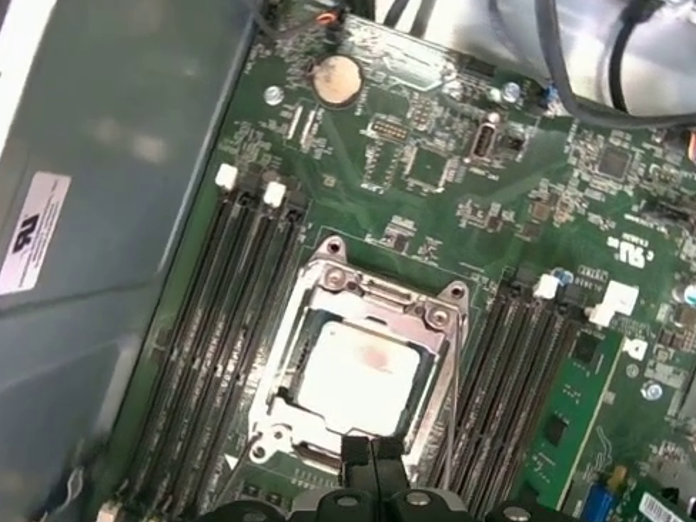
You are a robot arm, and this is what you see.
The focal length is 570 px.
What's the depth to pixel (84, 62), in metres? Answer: 0.126 metres.
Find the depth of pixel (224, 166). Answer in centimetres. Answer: Pixel (224, 166) sits about 22.3 centimetres away.
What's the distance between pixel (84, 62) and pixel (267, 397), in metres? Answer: It's about 0.157 metres.
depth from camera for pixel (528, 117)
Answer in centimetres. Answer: Approximately 24.0 centimetres.
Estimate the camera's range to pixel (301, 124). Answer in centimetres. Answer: The camera is 24.0 centimetres from pixel (301, 124).
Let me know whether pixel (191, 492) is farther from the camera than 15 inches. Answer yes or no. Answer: No
